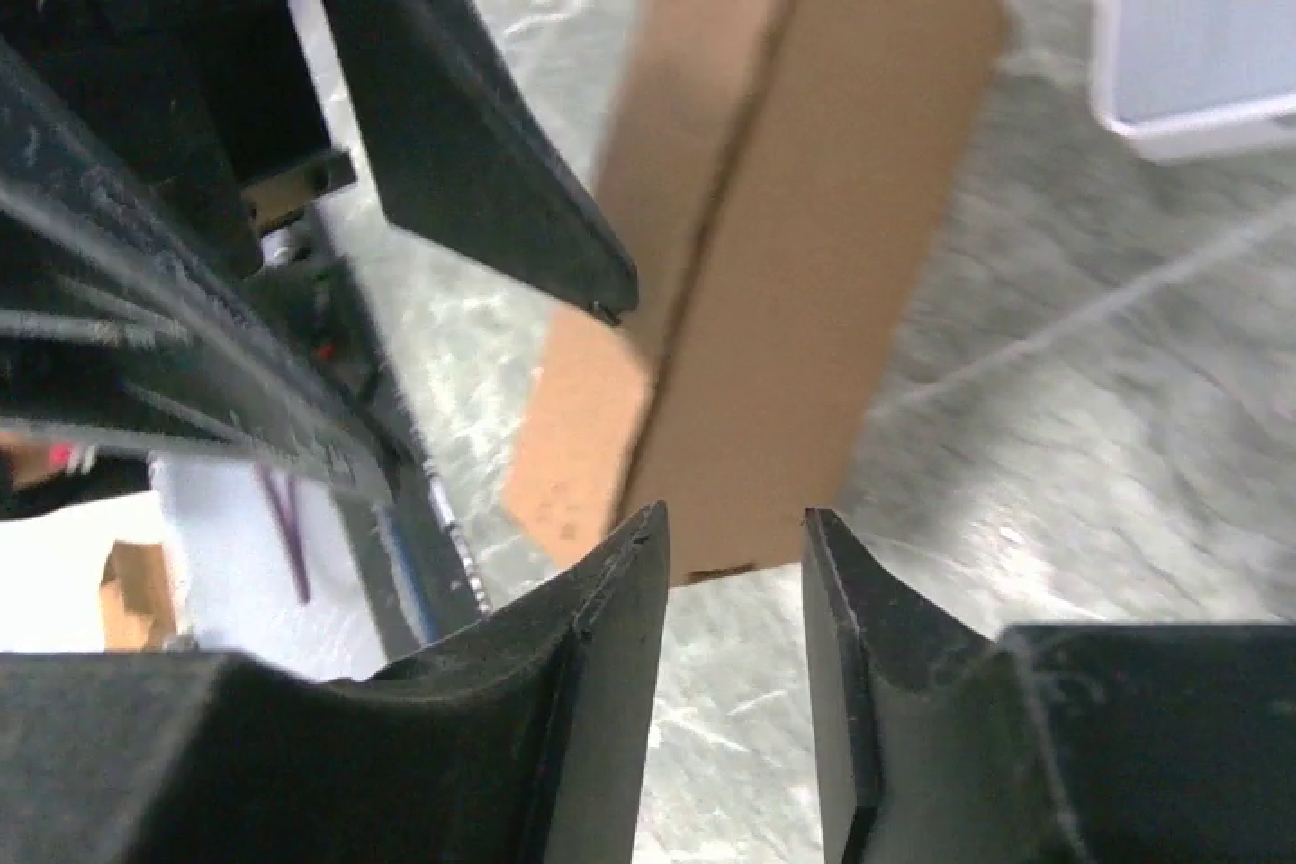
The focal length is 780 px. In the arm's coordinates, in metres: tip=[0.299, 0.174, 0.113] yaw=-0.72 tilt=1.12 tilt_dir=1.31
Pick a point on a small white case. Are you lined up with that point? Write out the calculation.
Small white case: pixel (1286, 62)
Where the gripper would land if lowered vertically: (988, 511)
Error right in the image: about 0.081 m
Error up in the image: about 0.095 m
Image right, in the arm's axes = (cos(yaw), sin(yaw)) = (cos(-0.72), sin(-0.72)) = (0.752, -0.659)
Image up, in the arm's axes = (-sin(yaw), cos(yaw)) = (0.659, 0.752)
Move = error right * image right + error up * image up = 0.081 * (0.752, -0.659) + 0.095 * (0.659, 0.752) = (0.124, 0.018) m
New position = tip + move = (0.299, 0.174) + (0.124, 0.018) = (0.423, 0.192) m
Length of the move = sqrt(0.124^2 + 0.018^2) = 0.125 m
Lined up (within 0.02 m)? 0.125 >= 0.02, so no
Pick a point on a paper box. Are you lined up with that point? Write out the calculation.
Paper box: pixel (800, 270)
Where the gripper would land if lowered vertically: (988, 511)
Error right in the image: about -0.023 m
Error up in the image: about 0.062 m
Image right, in the arm's axes = (cos(yaw), sin(yaw)) = (cos(-0.72), sin(-0.72)) = (0.752, -0.659)
Image up, in the arm's axes = (-sin(yaw), cos(yaw)) = (0.659, 0.752)
Move = error right * image right + error up * image up = -0.023 * (0.752, -0.659) + 0.062 * (0.659, 0.752) = (0.024, 0.062) m
New position = tip + move = (0.299, 0.174) + (0.024, 0.062) = (0.323, 0.236) m
Length of the move = sqrt(0.024^2 + 0.062^2) = 0.066 m
Lined up (within 0.02 m)? 0.066 >= 0.02, so no
